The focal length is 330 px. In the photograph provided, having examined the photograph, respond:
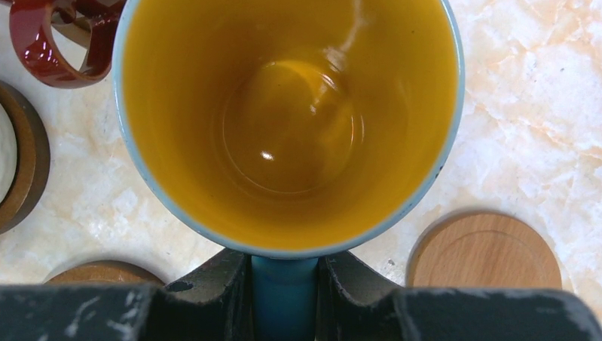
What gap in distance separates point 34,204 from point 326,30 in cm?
21.3

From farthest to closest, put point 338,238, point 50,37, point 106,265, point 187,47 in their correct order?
1. point 106,265
2. point 50,37
3. point 187,47
4. point 338,238

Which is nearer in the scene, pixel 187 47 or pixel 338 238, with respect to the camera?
pixel 338 238

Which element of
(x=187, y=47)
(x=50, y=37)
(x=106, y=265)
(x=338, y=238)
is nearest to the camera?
(x=338, y=238)

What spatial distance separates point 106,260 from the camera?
202mm

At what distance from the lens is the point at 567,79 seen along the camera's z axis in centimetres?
20.0

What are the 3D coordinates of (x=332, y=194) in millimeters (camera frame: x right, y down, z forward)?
(13, 10, 131)

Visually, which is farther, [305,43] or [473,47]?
[473,47]

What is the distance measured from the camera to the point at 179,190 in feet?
0.28

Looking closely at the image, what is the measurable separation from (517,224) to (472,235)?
0.03m

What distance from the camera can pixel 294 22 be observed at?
4.90 inches

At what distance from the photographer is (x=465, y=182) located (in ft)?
0.66

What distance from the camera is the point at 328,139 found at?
0.15m

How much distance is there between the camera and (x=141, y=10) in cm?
7.7

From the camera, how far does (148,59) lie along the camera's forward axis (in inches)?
3.35

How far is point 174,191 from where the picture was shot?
8.1cm

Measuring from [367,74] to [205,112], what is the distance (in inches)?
2.54

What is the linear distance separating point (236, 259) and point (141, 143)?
0.04m

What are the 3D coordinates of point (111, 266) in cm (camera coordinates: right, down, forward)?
(-11.7, 5.9, 19.7)

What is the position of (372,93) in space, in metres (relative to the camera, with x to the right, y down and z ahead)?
(0.028, -0.030, 0.129)

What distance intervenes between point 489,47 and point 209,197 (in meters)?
0.20

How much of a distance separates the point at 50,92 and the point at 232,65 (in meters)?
0.15

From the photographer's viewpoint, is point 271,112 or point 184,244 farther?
point 184,244
